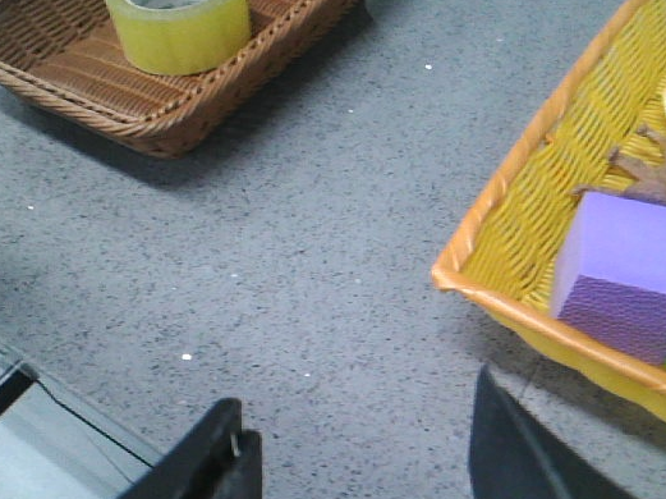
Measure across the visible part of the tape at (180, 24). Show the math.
Physical size ≈ 10.6 cm
Edges: (114, 24), (249, 24)
Size in the image = 249 - 114 = 135 px
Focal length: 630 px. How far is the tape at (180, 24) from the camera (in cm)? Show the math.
Distance = focal length × physical size / size in the image = 630 × 10.6 / 135 = 49.5 cm
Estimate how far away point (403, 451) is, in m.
0.331
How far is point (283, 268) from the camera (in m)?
0.409
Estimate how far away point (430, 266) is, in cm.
40.3
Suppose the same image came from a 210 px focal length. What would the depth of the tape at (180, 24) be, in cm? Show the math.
Distance = focal length × physical size / size in the image = 210 × 10.6 / 135 = 16.5 cm
